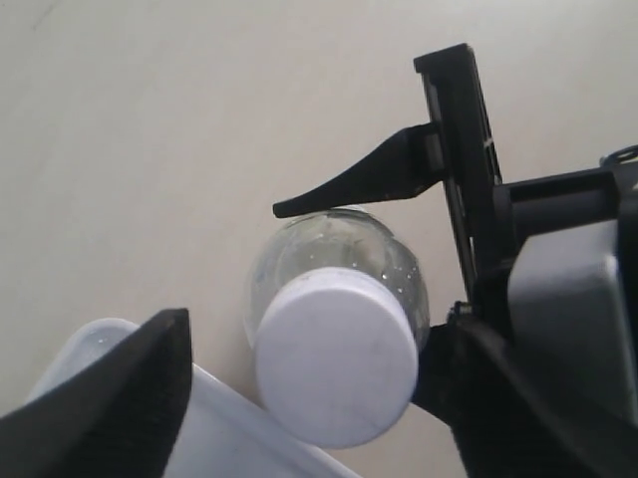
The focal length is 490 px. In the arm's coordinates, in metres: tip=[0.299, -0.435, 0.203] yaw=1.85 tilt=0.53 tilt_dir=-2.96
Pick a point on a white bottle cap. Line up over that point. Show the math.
White bottle cap: pixel (336, 355)
Going straight down, the gripper lands at: (323, 347)
Gap right in the image ≈ 0.002 m
Gap up in the image ≈ -0.001 m
Image right, in the arm's axes = (cos(yaw), sin(yaw)) = (cos(1.85), sin(1.85)) = (-0.276, 0.961)
Image up, in the arm's axes = (-sin(yaw), cos(yaw)) = (-0.961, -0.276)
Move = gap right * image right + gap up * image up = 0.002 * (-0.276, 0.961) + (-0.001) * (-0.961, -0.276) = (0.000, 0.002) m
New position = tip + move = (0.299, -0.435) + (0.000, 0.002) = (0.299, -0.433) m
Length of the move = sqrt(0.000^2 + 0.002^2) = 0.002 m
Lined up before moving (within 0.02 m)? 0.002 < 0.02, so yes
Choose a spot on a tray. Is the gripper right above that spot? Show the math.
Tray: pixel (95, 338)
Going straight down, the gripper lands at: (323, 347)
Gap right in the image ≈ -0.139 m
Gap up in the image ≈ -0.013 m
Image right, in the arm's axes = (cos(yaw), sin(yaw)) = (cos(1.85), sin(1.85)) = (-0.276, 0.961)
Image up, in the arm's axes = (-sin(yaw), cos(yaw)) = (-0.961, -0.276)
Move = gap right * image right + gap up * image up = -0.139 * (-0.276, 0.961) + (-0.013) * (-0.961, -0.276) = (0.051, -0.130) m
New position = tip + move = (0.299, -0.435) + (0.051, -0.130) = (0.350, -0.565) m
Length of the move = sqrt(0.051^2 + (-0.130)^2) = 0.140 m
Lined up (within 0.02 m)? 0.140 >= 0.02, so no
